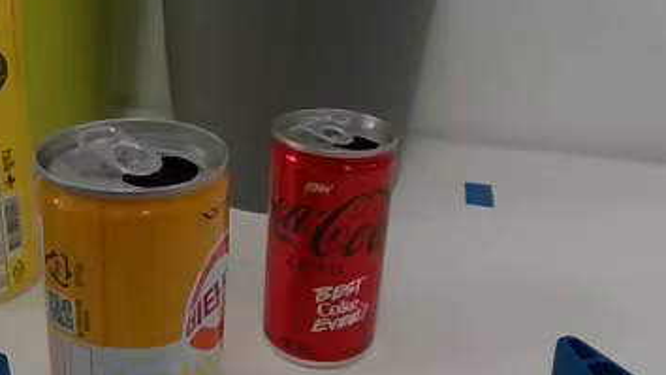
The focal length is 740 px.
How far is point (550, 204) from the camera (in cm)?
50.8
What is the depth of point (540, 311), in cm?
38.2
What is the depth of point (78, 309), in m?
0.193
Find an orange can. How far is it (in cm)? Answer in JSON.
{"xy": [138, 340], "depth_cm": 19.4}
